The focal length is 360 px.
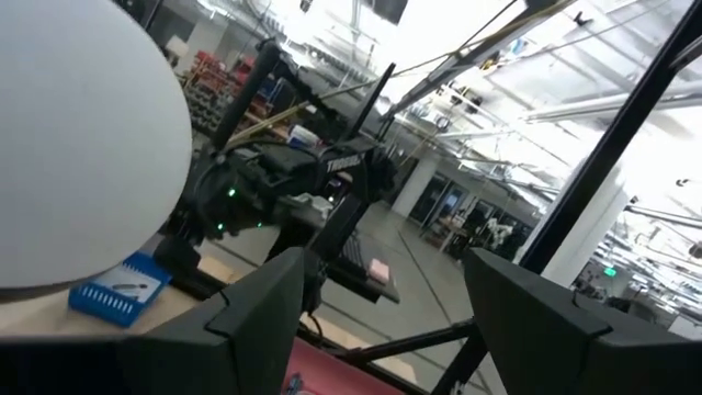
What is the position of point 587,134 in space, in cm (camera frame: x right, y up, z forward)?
(250.0, 70.6, 377.0)

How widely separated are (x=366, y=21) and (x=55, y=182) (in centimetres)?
444.2

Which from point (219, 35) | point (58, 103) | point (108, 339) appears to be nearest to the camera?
point (108, 339)

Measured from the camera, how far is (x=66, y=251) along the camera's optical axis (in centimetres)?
20.7

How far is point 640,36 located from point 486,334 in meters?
3.40

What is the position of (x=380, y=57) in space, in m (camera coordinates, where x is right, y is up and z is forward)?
(0.310, 1.707, 4.236)

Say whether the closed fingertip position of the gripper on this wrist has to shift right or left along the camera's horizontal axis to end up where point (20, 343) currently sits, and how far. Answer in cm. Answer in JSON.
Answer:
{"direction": "left", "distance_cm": 4.3}

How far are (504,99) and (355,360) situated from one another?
13.773 ft

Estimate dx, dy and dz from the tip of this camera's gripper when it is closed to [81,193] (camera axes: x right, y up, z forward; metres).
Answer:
(-0.174, 0.023, 0.101)

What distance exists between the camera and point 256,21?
4.18 meters

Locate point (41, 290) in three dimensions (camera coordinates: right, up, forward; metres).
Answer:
(-0.181, -0.052, 0.202)

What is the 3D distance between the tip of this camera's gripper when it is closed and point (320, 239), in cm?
58.3

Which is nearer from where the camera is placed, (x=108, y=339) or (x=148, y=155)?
(x=108, y=339)

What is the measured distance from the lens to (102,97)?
219mm

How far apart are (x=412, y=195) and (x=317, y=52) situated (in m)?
2.16

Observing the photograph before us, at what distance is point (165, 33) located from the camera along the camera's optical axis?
3.96 meters

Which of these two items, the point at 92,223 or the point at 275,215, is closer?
the point at 92,223

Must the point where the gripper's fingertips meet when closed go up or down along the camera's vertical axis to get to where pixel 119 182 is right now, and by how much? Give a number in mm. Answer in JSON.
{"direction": "up", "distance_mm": 30}

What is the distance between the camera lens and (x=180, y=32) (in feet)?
13.16

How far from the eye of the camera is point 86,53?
8.49 inches

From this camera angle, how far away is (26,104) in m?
0.19

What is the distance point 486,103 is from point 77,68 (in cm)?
454.0

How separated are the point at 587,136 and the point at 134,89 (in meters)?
4.47

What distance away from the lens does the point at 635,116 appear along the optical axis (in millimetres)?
472

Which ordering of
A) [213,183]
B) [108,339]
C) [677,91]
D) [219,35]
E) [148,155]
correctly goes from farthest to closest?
1. [219,35]
2. [677,91]
3. [213,183]
4. [148,155]
5. [108,339]

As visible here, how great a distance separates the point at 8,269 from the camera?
189 mm

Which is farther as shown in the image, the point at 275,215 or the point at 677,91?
the point at 677,91
